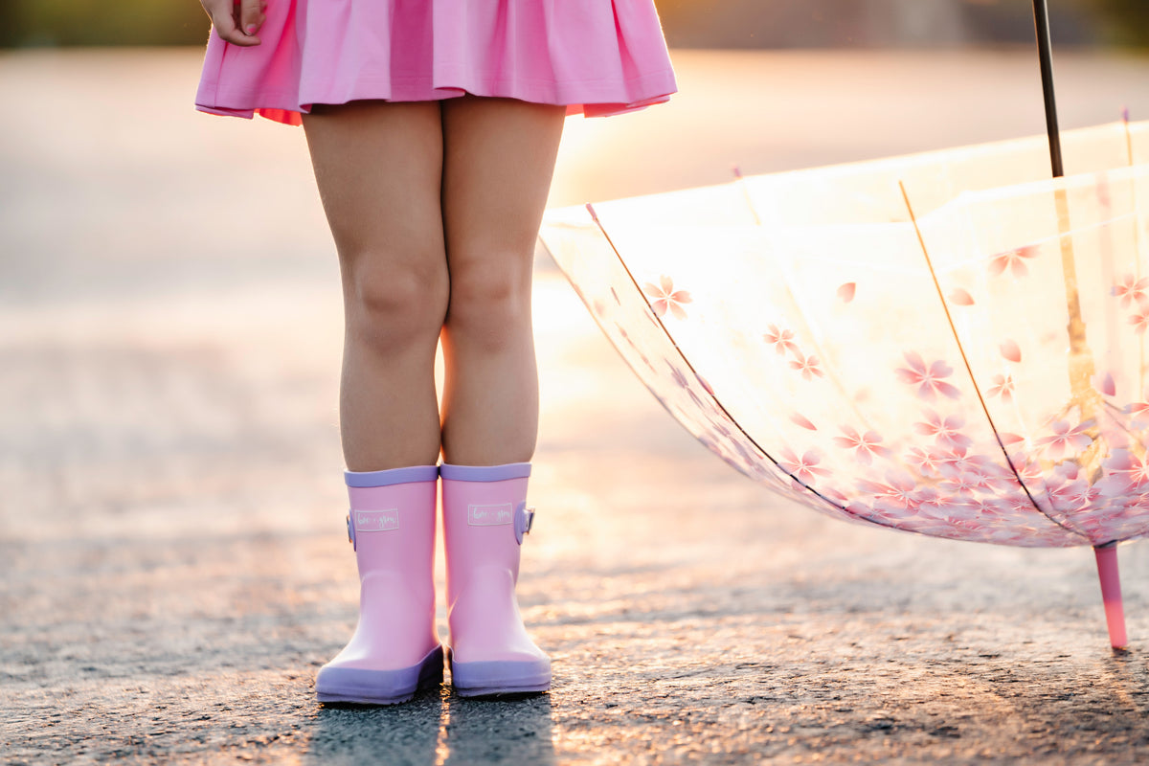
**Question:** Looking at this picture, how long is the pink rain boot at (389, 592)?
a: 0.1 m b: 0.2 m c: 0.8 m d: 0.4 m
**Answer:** b

